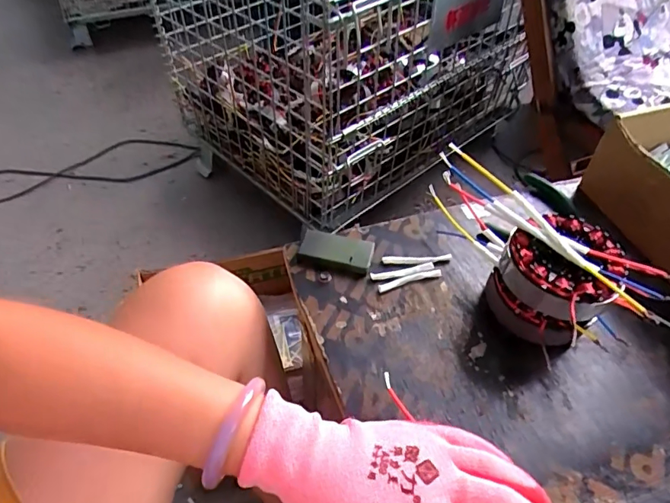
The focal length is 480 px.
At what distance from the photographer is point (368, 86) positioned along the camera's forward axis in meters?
1.02

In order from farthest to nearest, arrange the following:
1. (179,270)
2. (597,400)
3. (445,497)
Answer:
(179,270), (597,400), (445,497)

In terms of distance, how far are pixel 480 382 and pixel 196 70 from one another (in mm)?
1156

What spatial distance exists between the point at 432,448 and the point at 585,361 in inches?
7.23

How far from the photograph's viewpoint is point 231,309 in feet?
1.46

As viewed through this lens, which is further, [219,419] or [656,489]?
[656,489]

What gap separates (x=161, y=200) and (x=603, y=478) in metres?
1.25

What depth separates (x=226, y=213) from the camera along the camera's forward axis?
4.155 feet

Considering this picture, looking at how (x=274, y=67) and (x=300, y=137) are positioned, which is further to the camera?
(x=274, y=67)

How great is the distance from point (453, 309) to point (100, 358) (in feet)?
0.92

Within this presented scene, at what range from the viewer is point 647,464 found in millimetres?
342

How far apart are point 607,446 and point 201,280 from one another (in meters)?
0.35

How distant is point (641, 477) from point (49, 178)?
1501 millimetres

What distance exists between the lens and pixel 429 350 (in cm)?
39.5

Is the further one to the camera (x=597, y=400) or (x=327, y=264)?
(x=327, y=264)

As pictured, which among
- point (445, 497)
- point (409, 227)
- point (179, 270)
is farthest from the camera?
point (409, 227)

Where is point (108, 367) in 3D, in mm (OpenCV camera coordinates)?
(-138, 71, 291)

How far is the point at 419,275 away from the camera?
17.28 inches

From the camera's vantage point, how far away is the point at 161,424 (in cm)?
29.1

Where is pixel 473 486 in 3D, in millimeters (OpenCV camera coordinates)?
(78, 131, 268)

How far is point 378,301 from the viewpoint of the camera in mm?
424

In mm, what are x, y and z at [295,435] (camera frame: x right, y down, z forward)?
(-23, 109, 284)

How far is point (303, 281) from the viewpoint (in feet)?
1.43
